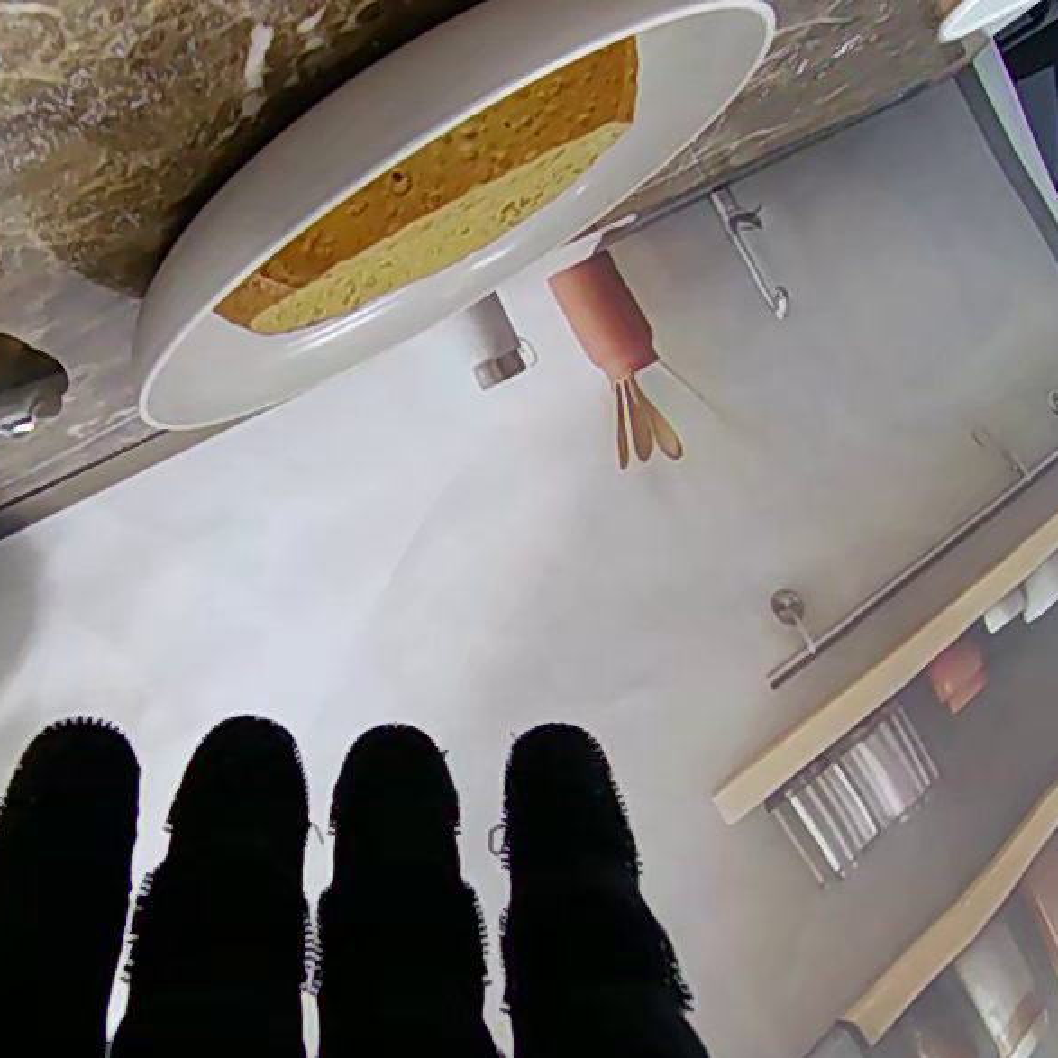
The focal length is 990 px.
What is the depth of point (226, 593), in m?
0.687
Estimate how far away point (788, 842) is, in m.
0.823
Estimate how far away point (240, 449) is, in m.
0.704
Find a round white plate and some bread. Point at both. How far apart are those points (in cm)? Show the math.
Round white plate: at (357, 141), depth ~ 24.8 cm
Bread: at (469, 186), depth ~ 31.0 cm
Gap in the image plane ~ 3.6 cm
Depth gap = 31.0 - 24.8 = 6.2 cm
Distance = sqrt(gap in the image plane**2 + depth gap**2) = sqrt(3.6**2 + 6.2**2) = 7.2 cm
